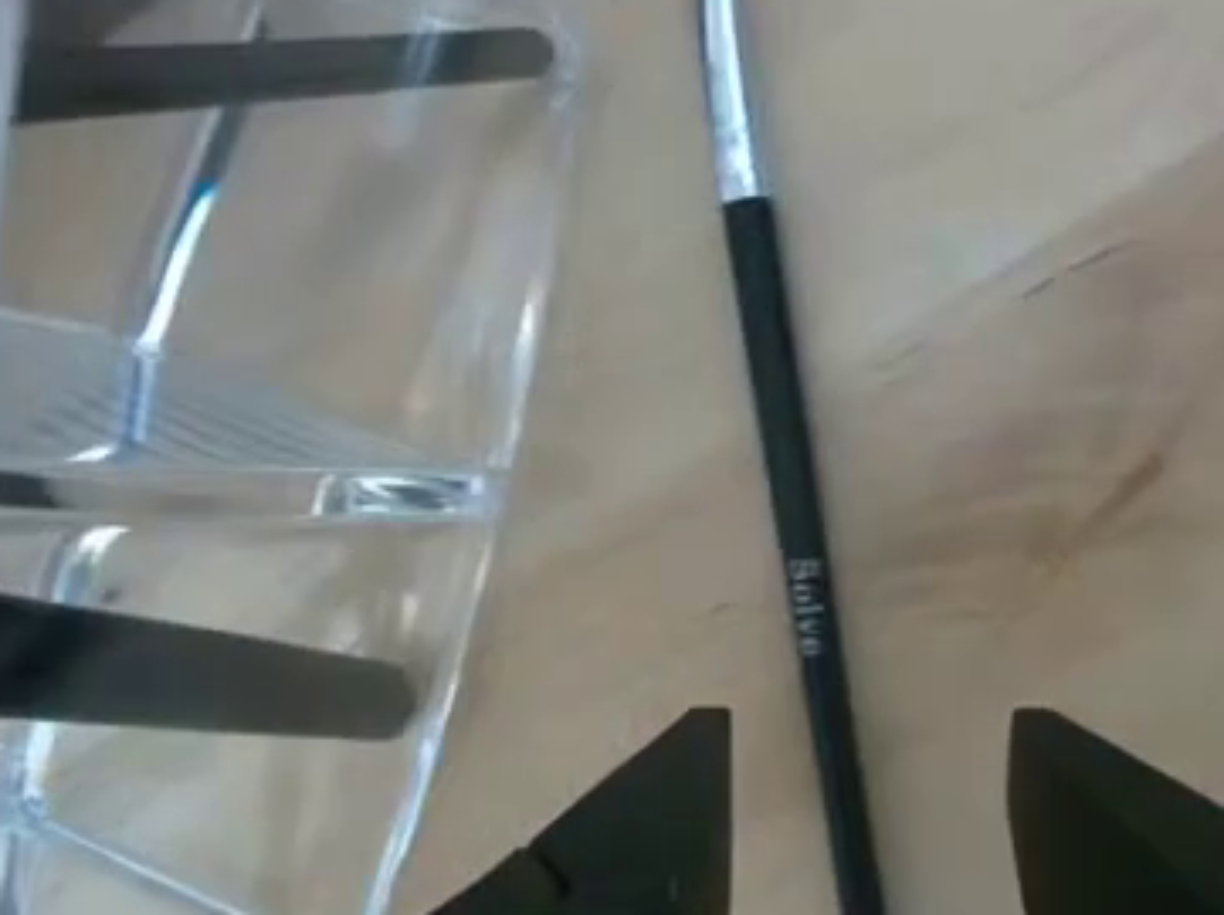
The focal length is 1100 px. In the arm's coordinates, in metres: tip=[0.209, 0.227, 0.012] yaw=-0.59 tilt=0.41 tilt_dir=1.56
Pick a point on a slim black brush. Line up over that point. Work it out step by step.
Slim black brush: at (788, 533)
Spot straight below the gripper: (902, 734)
Gap right in the picture ≈ -0.013 m
Gap up in the picture ≈ 0.023 m
Picture right, in the arm's axes = (cos(yaw), sin(yaw)) = (cos(-0.59), sin(-0.59)) = (0.831, -0.556)
Picture up, in the arm's axes = (-sin(yaw), cos(yaw)) = (0.556, 0.831)
Move = gap right × picture right + gap up × picture up = -0.013 × (0.831, -0.556) + 0.023 × (0.556, 0.831) = (0.002, 0.026) m
New position = tip + move = (0.209, 0.227) + (0.002, 0.026) = (0.211, 0.253) m
Distance to move = √(0.002² + 0.026²) = 0.026 m
Lined up to begin with (within 0.02 m)? 0.026 ≥ 0.02, so no
